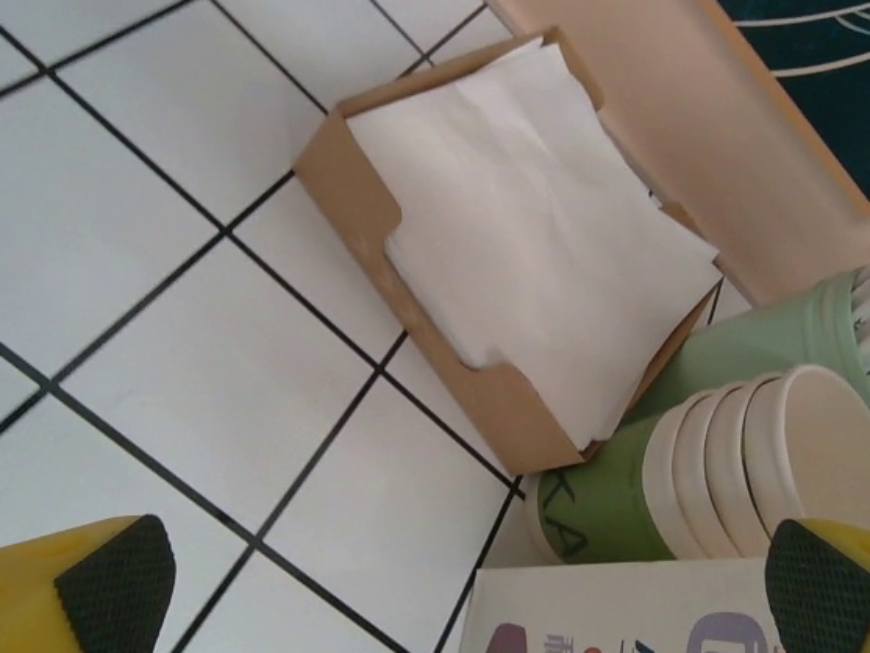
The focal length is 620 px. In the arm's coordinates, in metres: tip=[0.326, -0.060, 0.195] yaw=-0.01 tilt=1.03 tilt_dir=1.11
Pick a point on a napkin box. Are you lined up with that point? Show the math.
Napkin box: at (495, 256)
Where the gripper would land if lowered vertically: (176, 574)
Gap right in the image ≈ 0.122 m
Gap up in the image ≈ 0.159 m
Image right, in the arm's axes = (cos(yaw), sin(yaw)) = (cos(-0.01), sin(-0.01)) = (1.000, -0.010)
Image up, in the arm's axes = (-sin(yaw), cos(yaw)) = (0.010, 1.000)
Move = gap right * image right + gap up * image up = 0.122 * (1.000, -0.010) + 0.159 * (0.010, 1.000) = (0.124, 0.158) m
Target = tip + move = (0.326, -0.060) + (0.124, 0.158) = (0.450, 0.098) m
Length of the move = sqrt(0.124^2 + 0.158^2) = 0.201 m
Lined up (within 0.02 m)? 0.201 >= 0.02, so no
